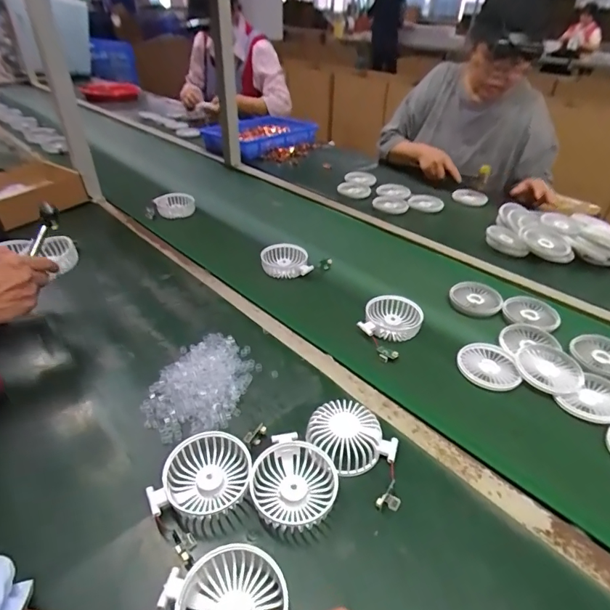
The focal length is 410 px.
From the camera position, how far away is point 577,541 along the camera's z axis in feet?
1.37

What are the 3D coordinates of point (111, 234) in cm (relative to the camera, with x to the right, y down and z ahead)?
(-44.4, -16.2, 95.0)

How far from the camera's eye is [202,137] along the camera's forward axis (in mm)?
1626

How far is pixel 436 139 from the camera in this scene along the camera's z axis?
1.24 metres

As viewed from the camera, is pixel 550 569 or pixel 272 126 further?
pixel 272 126

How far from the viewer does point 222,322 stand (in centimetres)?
67.4

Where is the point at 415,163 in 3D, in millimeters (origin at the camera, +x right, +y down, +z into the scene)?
(332, -423, 1240)

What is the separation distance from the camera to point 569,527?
42.8cm

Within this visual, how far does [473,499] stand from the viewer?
44.0cm

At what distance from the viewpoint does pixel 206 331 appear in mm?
657

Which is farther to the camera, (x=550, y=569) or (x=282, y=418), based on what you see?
(x=282, y=418)

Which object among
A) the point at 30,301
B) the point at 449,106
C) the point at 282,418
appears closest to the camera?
the point at 282,418

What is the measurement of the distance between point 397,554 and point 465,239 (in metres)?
0.91

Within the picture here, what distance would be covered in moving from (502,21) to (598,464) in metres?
1.05

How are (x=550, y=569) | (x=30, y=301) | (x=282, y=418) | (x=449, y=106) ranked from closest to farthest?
(x=550, y=569), (x=282, y=418), (x=30, y=301), (x=449, y=106)

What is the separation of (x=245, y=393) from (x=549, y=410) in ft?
1.33

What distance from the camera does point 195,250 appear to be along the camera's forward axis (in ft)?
3.39

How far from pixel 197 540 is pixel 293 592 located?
0.11 meters

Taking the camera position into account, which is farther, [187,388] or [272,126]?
[272,126]

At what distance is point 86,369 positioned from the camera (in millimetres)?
602

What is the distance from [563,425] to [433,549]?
262 millimetres

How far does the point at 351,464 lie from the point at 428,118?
111.4 cm

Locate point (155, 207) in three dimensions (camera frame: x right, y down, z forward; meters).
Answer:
(-0.375, -0.246, 1.042)
